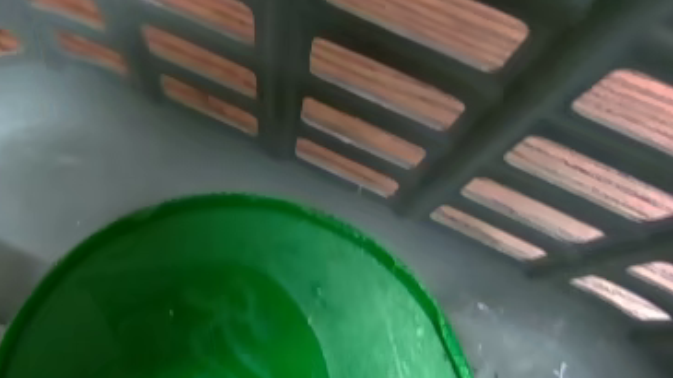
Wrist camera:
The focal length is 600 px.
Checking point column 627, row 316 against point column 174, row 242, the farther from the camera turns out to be point column 627, row 316.
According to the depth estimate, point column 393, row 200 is 0.145 m from the camera.
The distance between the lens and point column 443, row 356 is 0.073 m.
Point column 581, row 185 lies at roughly 0.097 m from the camera.
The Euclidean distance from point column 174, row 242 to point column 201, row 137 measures 0.088 m.
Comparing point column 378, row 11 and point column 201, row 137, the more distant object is point column 201, row 137.
